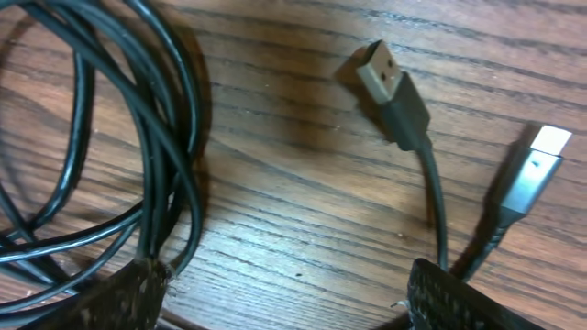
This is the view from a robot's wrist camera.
<question>Which direction in the picture, right or left, would the silver plug at (537, 170) travel if it were pushed directly toward the gripper?</question>
<answer>Left.</answer>
<question>Pulling the black plug at (390, 87) to centre it in the picture: is the trailing edge its left or right side?</question>
<answer>Right.</answer>
<question>If pixel rows were numbered from the bottom of the photo upward, which of the black plug at (390, 87) or the silver plug at (537, 170) would sit on a higher-numbered row?</question>
<answer>The black plug.</answer>
<question>If I pad the canvas so the silver plug at (537, 170) ends up centred, which side needs the extra padding, right or left?</question>
<answer>Right.</answer>
